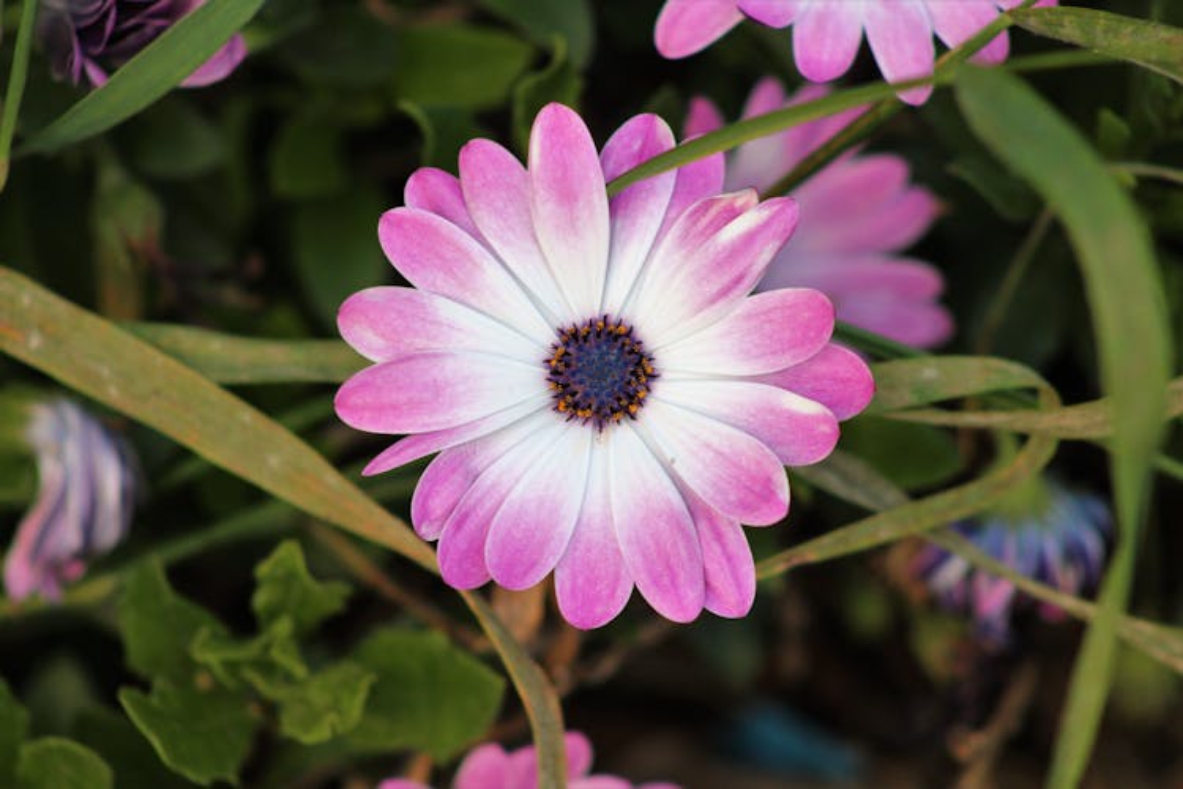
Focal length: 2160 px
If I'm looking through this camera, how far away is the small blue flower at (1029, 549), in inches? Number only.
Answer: 12.4
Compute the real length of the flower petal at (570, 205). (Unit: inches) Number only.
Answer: 0.9
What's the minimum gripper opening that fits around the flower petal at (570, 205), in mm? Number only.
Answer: 8
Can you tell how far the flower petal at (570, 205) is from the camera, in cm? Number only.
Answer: 24.1
